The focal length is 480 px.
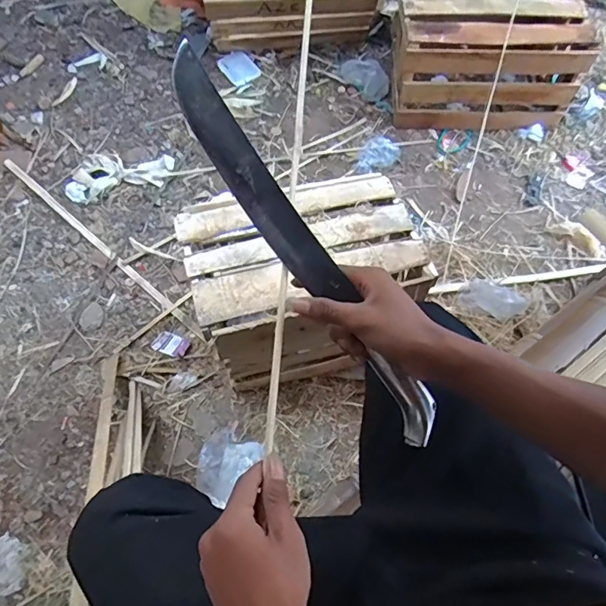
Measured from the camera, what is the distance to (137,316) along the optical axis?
1428 mm

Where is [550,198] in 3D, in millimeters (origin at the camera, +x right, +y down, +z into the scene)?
(886, -375, 1727)

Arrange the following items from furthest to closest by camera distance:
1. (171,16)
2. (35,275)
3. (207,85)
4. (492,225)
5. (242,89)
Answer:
(171,16) → (242,89) → (492,225) → (35,275) → (207,85)

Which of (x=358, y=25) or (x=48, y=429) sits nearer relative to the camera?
(x=48, y=429)

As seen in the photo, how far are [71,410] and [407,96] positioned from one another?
4.984 feet

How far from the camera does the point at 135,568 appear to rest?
18.64 inches

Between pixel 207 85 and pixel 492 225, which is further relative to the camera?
pixel 492 225

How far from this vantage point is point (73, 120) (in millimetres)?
1807

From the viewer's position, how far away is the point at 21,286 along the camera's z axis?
1.468 m

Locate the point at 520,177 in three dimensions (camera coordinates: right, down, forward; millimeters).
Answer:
(795, -457, 1762)

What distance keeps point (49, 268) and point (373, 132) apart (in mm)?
1214

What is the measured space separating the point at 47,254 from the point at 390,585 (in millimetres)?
1467

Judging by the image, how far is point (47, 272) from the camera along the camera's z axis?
1.495 m

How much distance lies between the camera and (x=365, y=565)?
0.441 meters

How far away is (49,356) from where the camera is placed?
136.6 cm

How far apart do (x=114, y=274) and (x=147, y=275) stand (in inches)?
3.88

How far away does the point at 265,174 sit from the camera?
429 mm

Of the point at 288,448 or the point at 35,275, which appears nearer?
the point at 288,448

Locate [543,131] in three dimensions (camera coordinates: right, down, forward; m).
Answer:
(0.908, -0.650, 1.825)

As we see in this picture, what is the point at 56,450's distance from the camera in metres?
1.254

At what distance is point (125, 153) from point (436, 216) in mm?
1130

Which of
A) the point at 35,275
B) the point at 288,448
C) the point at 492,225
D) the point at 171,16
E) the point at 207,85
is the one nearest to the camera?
the point at 207,85

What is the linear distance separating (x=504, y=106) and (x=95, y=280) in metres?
1.576
